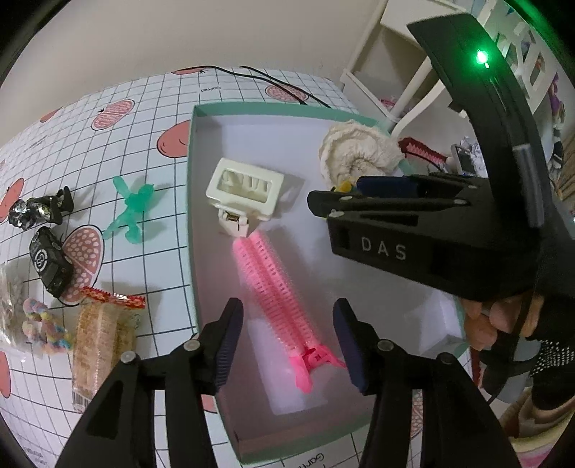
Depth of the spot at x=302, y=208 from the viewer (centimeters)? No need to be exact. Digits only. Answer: 19
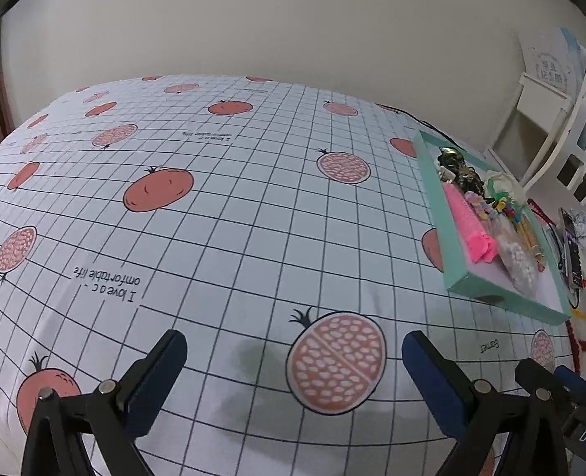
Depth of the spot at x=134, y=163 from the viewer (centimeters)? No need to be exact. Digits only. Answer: 24
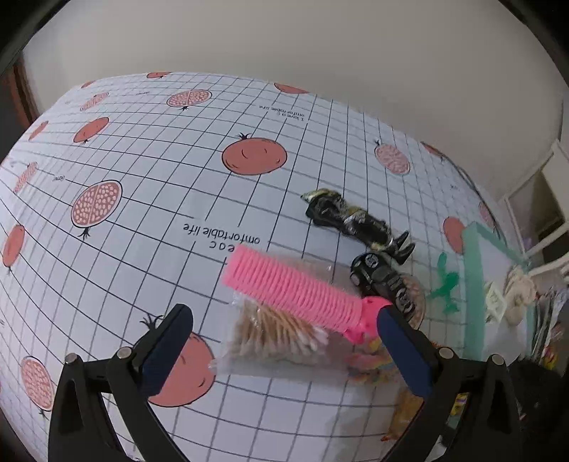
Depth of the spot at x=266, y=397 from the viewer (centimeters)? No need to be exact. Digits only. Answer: 13
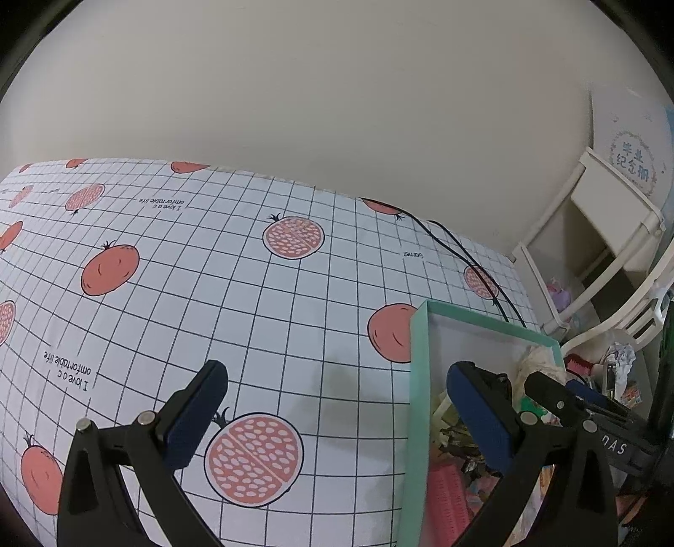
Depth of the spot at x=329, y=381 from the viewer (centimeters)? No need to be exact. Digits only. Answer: 19
